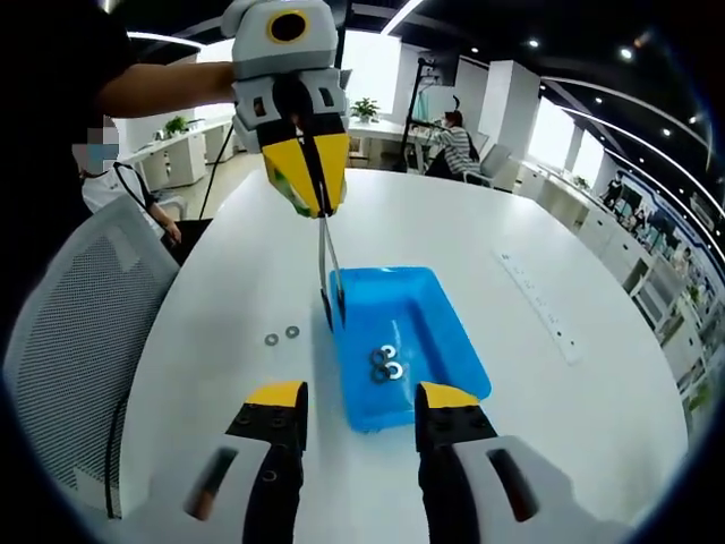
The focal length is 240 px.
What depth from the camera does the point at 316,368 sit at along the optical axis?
0.22 metres

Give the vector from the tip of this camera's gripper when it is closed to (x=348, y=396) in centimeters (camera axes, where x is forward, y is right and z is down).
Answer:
(7.0, -1.8, 4.5)

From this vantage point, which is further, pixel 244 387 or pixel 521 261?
pixel 521 261

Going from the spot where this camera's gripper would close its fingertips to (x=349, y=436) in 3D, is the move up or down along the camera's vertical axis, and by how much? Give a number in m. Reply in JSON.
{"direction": "down", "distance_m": 0.078}

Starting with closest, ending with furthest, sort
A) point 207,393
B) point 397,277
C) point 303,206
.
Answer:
point 303,206 → point 207,393 → point 397,277

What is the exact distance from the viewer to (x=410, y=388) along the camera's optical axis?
0.710ft

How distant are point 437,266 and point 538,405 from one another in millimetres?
263

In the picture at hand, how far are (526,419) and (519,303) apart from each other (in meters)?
0.20

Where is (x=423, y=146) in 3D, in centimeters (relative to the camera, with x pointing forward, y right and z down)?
(205.2, 57.8, -127.8)

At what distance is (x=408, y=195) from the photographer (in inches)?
24.00

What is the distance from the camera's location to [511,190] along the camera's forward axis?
11.298ft

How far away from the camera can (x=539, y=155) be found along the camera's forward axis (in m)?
3.35

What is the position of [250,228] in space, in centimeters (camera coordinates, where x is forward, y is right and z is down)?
(40.5, -21.1, -9.1)

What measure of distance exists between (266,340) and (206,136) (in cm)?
421.9

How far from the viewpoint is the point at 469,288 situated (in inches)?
13.70

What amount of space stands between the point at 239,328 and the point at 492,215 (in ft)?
2.18

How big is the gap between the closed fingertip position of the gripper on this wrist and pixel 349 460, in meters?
0.10

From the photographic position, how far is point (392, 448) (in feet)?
0.56

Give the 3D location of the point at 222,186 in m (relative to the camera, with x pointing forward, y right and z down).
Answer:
(2.419, -1.737, -1.112)

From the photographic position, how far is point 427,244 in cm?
42.9

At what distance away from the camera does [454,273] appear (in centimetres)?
37.1

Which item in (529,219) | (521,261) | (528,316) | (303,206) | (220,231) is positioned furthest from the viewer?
(529,219)

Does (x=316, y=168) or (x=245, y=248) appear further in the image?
(x=245, y=248)

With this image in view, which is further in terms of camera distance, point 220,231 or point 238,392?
point 220,231

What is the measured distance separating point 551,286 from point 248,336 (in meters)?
0.54

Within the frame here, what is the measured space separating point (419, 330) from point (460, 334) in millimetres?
64

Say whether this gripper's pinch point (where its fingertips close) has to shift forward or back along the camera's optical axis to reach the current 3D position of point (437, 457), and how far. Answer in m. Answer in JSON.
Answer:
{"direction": "back", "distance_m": 0.071}
